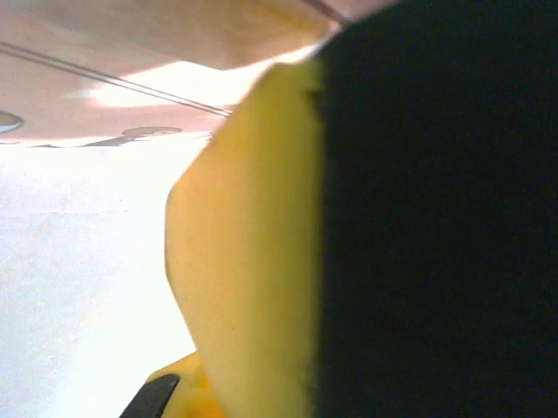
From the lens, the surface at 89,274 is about 9.8 centimeters away.
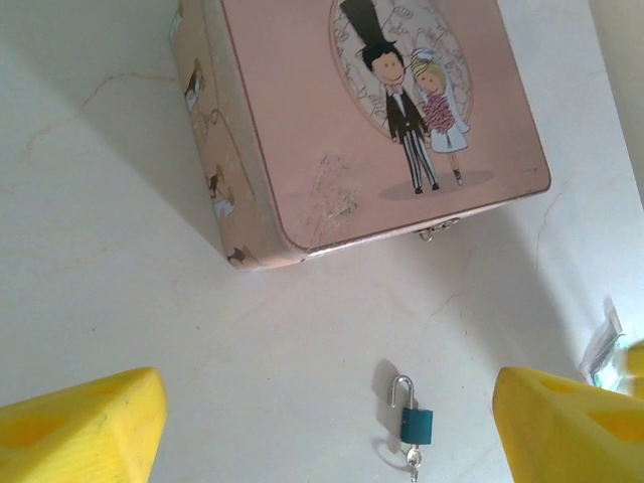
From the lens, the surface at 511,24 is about 49.7 centimeters away.
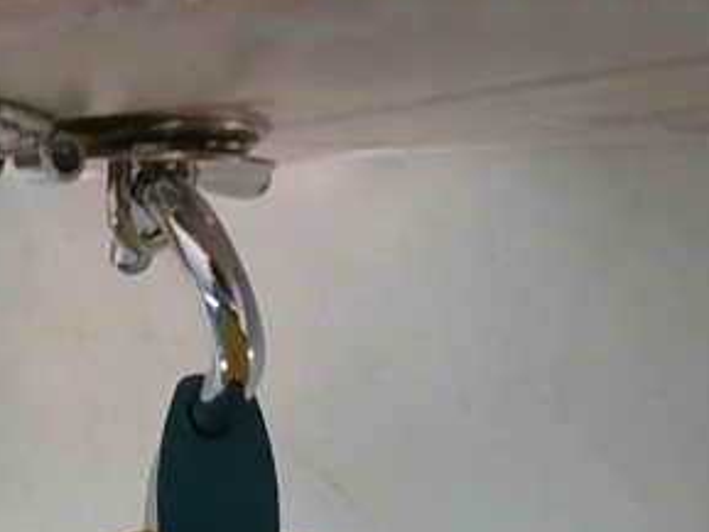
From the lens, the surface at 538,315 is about 11.9 centimeters away.
